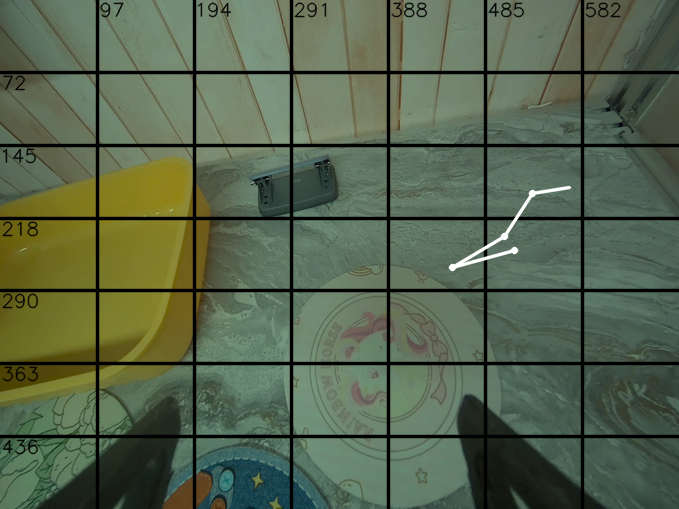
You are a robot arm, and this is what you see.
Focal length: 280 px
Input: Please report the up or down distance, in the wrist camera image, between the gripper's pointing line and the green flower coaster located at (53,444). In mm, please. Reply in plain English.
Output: I'd say 198 mm down.
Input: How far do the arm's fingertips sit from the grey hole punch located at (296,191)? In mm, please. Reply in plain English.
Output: It measures 299 mm.
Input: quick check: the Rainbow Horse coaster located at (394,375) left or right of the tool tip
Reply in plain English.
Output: Right, that's it.
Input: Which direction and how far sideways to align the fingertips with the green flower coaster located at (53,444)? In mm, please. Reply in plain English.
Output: Approximately 268 mm left.
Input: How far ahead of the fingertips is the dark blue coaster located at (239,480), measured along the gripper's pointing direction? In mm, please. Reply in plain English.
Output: It's 66 mm.
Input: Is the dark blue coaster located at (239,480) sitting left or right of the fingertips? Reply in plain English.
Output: My answer: left.
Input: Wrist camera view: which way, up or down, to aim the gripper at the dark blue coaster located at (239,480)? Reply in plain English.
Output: It's down.
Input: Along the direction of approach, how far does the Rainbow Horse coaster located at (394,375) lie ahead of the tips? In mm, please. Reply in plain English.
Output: 113 mm more.
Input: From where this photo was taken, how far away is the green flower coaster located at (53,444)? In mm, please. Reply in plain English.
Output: About 281 mm from the camera.
